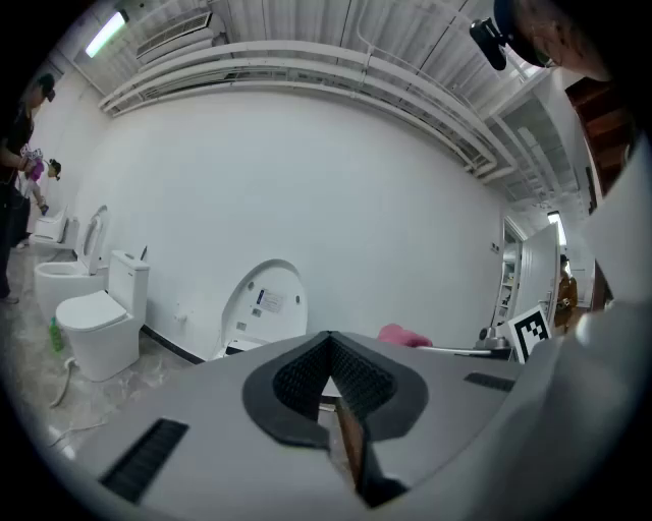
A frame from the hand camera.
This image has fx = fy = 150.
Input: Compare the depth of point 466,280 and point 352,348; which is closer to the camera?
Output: point 352,348
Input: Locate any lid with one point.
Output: 264,304
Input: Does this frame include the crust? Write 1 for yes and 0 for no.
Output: 0
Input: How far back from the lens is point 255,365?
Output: 6.2 centimetres
